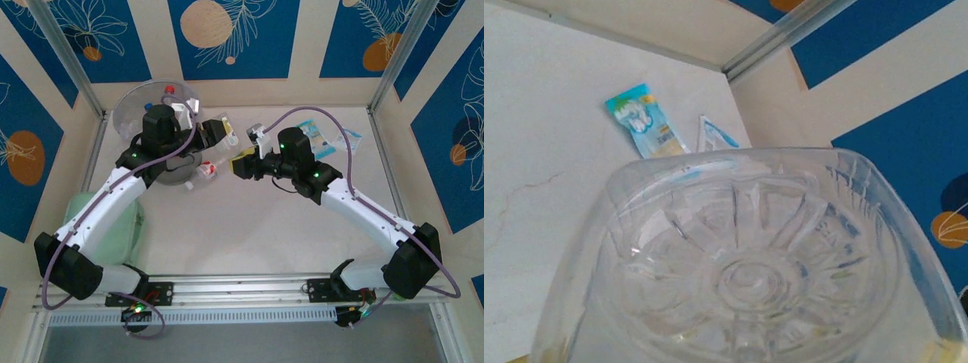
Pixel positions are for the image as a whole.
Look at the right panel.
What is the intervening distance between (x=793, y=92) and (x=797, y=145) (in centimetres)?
10.7

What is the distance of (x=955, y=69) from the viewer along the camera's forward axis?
2.066 ft

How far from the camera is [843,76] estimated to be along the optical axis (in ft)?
2.429

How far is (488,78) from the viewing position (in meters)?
0.445

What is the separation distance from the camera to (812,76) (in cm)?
77.7

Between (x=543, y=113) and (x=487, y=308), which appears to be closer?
(x=487, y=308)

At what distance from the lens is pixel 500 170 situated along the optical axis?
16.23 inches

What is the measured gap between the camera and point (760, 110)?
851 millimetres

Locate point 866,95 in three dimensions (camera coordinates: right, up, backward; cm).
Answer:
(25.2, 15.4, -71.6)

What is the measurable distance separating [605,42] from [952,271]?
647 mm

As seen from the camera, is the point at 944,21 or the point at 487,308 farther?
the point at 944,21

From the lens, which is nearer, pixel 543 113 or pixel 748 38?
pixel 543 113

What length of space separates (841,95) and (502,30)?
538 millimetres

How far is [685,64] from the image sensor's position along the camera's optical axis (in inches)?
28.75

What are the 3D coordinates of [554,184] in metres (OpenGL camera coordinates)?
(-0.184, -0.003, -0.448)

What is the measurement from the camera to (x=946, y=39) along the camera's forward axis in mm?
636

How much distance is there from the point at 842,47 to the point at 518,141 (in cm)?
56.5
